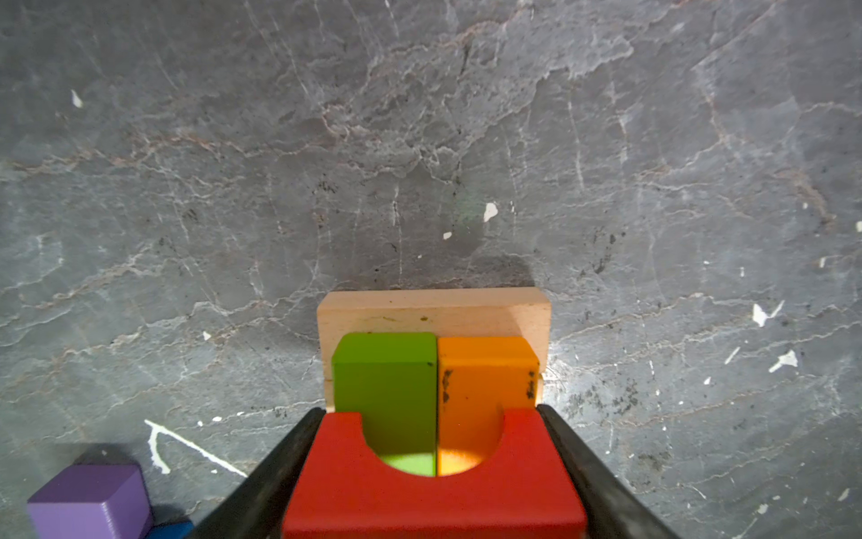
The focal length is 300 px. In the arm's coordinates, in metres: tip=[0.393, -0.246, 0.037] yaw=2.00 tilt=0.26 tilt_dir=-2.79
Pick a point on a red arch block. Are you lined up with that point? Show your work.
Red arch block: at (433, 494)
Going straight down, the gripper lands at: (427, 430)
Error right in the picture ≈ 0.001 m
Error up in the picture ≈ 0.011 m, after correcting for the viewing angle (in raw pixels, the point is below the landing spot)
Picture right, in the arm's axes = (cos(yaw), sin(yaw)) = (cos(2.00), sin(2.00)) = (-0.416, 0.909)
Picture up, in the arm's axes = (-sin(yaw), cos(yaw)) = (-0.909, -0.416)
Move = error right × picture right + error up × picture up = 0.001 × (-0.416, 0.909) + 0.011 × (-0.909, -0.416) = (-0.010, -0.004) m
New position = tip + move = (0.393, -0.246) + (-0.010, -0.004) = (0.383, -0.250) m
Distance to move = √((-0.010)² + (-0.004)²) = 0.011 m
Lined up (within 0.02 m)? 0.011 < 0.02, so yes
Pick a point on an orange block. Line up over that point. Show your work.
Orange block: at (485, 373)
Going straight down, the gripper lands at: (427, 430)
Error right in the picture ≈ 0.016 m
Error up in the picture ≈ 0.020 m
Picture right, in the arm's axes = (cos(yaw), sin(yaw)) = (cos(2.00), sin(2.00)) = (-0.416, 0.909)
Picture up, in the arm's axes = (-sin(yaw), cos(yaw)) = (-0.909, -0.416)
Move = error right × picture right + error up × picture up = 0.016 × (-0.416, 0.909) + 0.020 × (-0.909, -0.416) = (-0.025, 0.006) m
New position = tip + move = (0.393, -0.246) + (-0.025, 0.006) = (0.368, -0.240) m
Distance to move = √((-0.025)² + 0.006²) = 0.026 m
Lined up before the move (within 0.02 m)? 0.026 ≥ 0.02, so no
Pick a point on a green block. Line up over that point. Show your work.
Green block: at (382, 373)
Going straight down, the gripper lands at: (427, 430)
Error right in the picture ≈ -0.012 m
Error up in the picture ≈ 0.021 m
Picture right, in the arm's axes = (cos(yaw), sin(yaw)) = (cos(2.00), sin(2.00)) = (-0.416, 0.909)
Picture up, in the arm's axes = (-sin(yaw), cos(yaw)) = (-0.909, -0.416)
Move = error right × picture right + error up × picture up = -0.012 × (-0.416, 0.909) + 0.021 × (-0.909, -0.416) = (-0.014, -0.020) m
New position = tip + move = (0.393, -0.246) + (-0.014, -0.020) = (0.379, -0.266) m
Distance to move = √((-0.014)² + (-0.020)²) = 0.024 m
Lined up before the move (within 0.02 m)? 0.024 ≥ 0.02, so no
